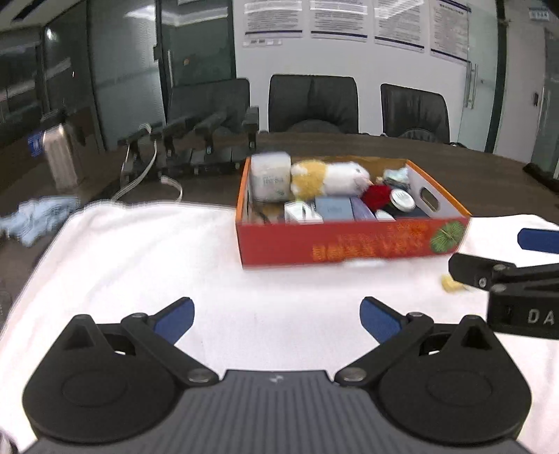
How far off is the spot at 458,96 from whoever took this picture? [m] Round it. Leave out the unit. 2.2
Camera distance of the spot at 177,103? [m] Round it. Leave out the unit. 1.3
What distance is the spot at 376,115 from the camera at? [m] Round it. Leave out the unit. 2.5
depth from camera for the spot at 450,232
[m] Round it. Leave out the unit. 0.3
